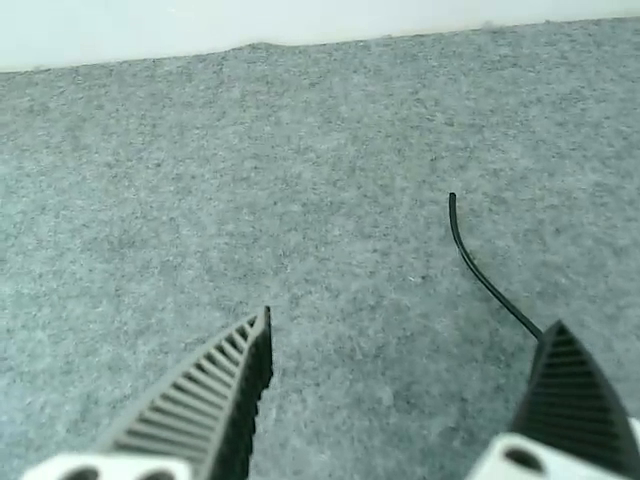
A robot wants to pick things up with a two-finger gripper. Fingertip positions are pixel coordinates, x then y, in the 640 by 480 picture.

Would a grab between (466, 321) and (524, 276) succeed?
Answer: Yes

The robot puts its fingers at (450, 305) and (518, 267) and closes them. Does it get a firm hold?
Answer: Yes

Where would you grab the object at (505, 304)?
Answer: [[475, 312], [518, 284]]

